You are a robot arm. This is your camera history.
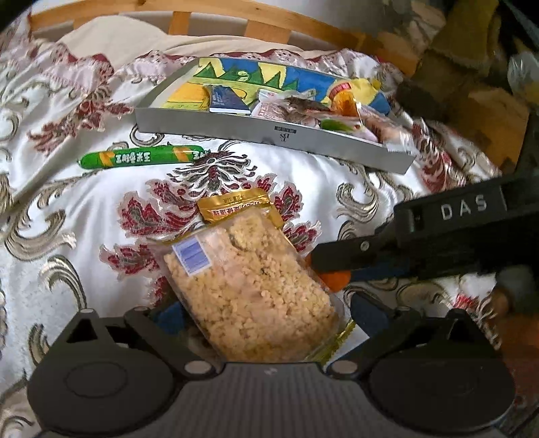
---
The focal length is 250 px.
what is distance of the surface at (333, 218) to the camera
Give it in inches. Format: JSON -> {"result_in": 8.8}
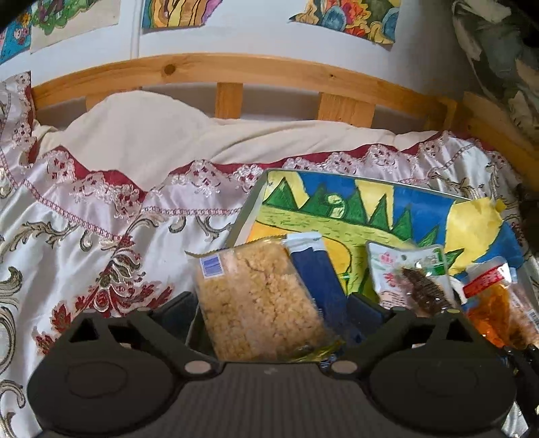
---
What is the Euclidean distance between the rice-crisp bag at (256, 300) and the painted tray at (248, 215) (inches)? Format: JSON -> {"result_in": 5.2}
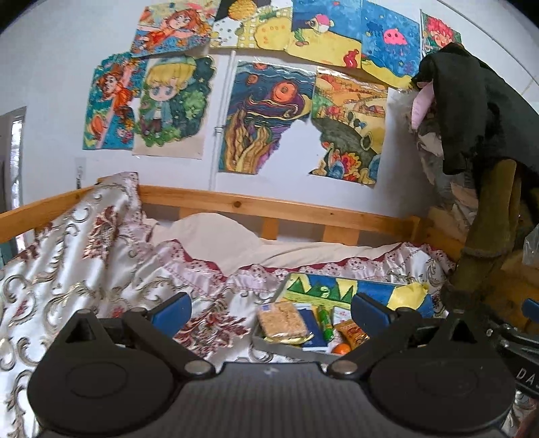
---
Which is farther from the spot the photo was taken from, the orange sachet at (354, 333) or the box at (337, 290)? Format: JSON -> {"result": "box"}
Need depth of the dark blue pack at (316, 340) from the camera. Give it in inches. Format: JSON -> {"result_in": 16.1}
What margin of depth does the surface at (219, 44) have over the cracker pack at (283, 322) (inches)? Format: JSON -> {"result_in": 7.6}
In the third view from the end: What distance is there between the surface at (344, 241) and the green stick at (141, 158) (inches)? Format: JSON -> {"result_in": 7.8}
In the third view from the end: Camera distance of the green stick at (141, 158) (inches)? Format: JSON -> {"result_in": 8.3}
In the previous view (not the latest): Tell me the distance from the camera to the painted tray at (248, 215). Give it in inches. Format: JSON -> {"result_in": 11.1}
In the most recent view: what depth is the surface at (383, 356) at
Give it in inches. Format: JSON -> {"result_in": 2.5}
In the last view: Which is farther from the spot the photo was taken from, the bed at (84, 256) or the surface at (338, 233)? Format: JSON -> {"result": "surface at (338, 233)"}
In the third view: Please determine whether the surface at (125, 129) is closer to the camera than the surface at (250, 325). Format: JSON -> {"result": false}
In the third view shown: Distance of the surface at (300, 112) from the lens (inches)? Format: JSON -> {"result_in": 28.2}
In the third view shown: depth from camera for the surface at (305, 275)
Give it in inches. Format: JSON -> {"result_in": 24.5}
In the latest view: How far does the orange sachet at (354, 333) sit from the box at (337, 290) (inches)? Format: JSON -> {"result_in": 6.9}
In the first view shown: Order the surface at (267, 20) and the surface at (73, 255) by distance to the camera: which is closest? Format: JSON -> {"result": "surface at (73, 255)"}
